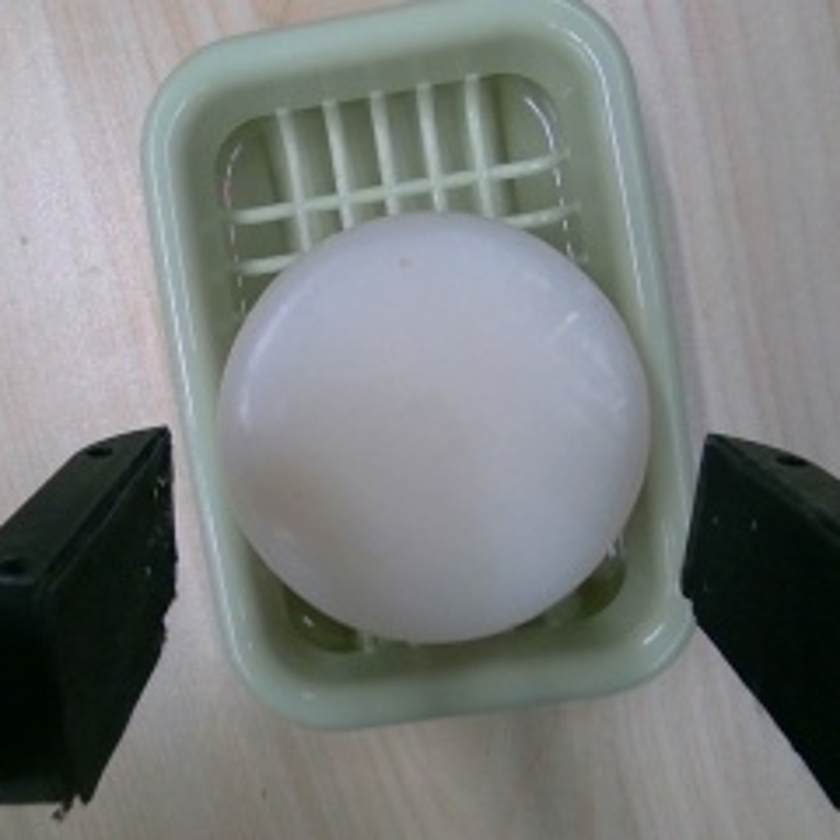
<question>is the white oval soap too wide for a gripper opening of 3.2 in?
A) No
B) Yes</question>
<answer>A</answer>
<question>Looking at the frame, which way is the white oval soap from the pale green soap dish located at column 453, row 103, up or down?
A) down
B) up</question>
<answer>A</answer>
